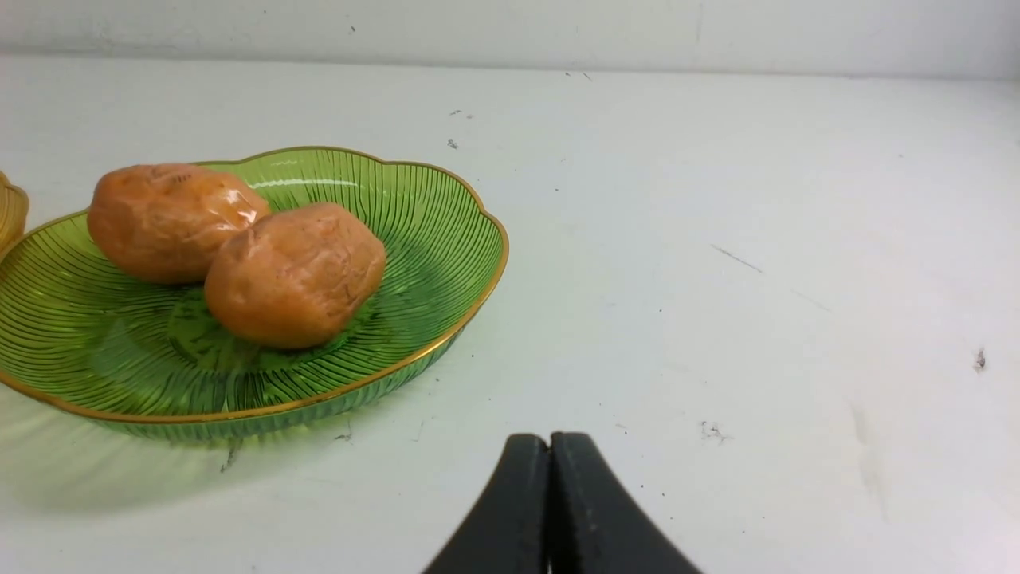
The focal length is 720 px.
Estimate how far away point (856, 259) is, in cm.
45.1
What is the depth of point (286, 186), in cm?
45.5
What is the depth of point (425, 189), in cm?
44.5
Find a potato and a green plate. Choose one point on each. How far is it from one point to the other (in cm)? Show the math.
Potato: at (296, 272), depth ≈ 32.7 cm
Green plate: at (118, 351), depth ≈ 35.7 cm
Offset across the image ≈ 10.4 cm
Depth offset = 35.7 − 32.7 = 3.0 cm
Total distance = √(offset across the image² + depth offset²) = √(10.4² + 3.0²) = 10.8 cm
